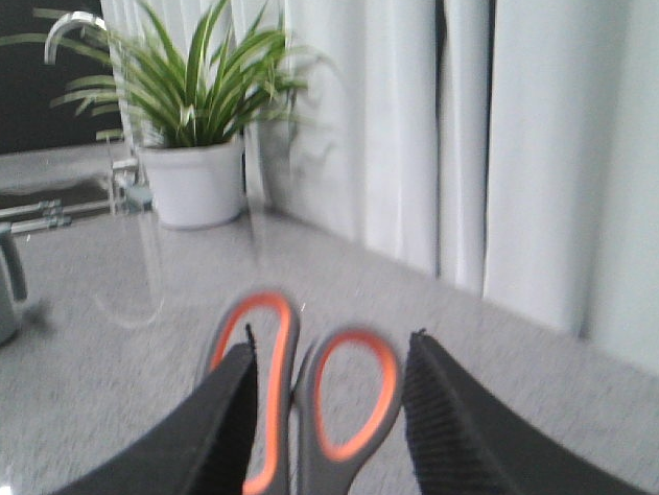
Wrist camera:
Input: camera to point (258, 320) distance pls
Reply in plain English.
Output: The photo places point (258, 320) at a depth of 21.3 in.
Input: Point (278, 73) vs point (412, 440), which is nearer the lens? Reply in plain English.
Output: Of point (412, 440) and point (278, 73), the one nearer the lens is point (412, 440).
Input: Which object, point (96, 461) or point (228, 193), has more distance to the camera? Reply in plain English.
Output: Of point (96, 461) and point (228, 193), the more distant from the viewpoint is point (228, 193).
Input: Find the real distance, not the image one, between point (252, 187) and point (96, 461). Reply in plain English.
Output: Point (96, 461) lies at a distance from point (252, 187) of about 29.7 in.
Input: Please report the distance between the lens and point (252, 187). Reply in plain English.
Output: The distance from the camera to point (252, 187) comes out to 41.6 in.
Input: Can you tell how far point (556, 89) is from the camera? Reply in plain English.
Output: The range from the camera to point (556, 89) is 17.3 in.
